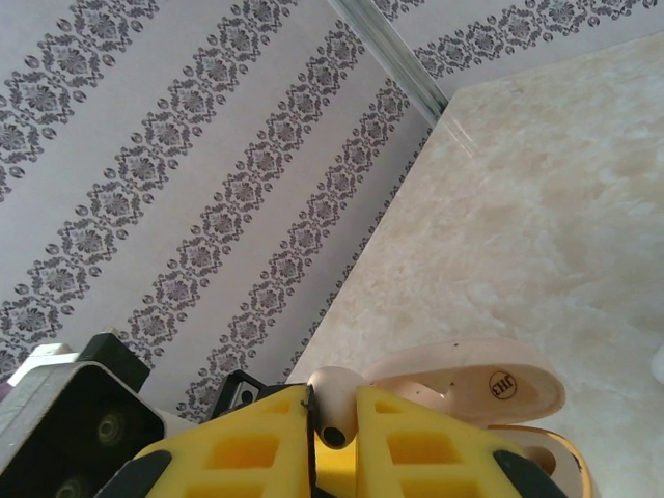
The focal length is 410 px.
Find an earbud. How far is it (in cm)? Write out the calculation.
Location: (335, 384)
Edges: (323, 443), (341, 367)
Size in pixels = √((341 - 323)² + (443 - 367)²) = 78 px
Real size ≈ 1.7 cm
Distance from the camera = focal length × real size / size in pixels = 410 × 1.7 / 78 = 8.9 cm
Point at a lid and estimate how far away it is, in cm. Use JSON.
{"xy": [488, 381], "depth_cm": 11.3}
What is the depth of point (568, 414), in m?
0.334
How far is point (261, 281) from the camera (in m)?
0.671
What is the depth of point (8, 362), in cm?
50.6
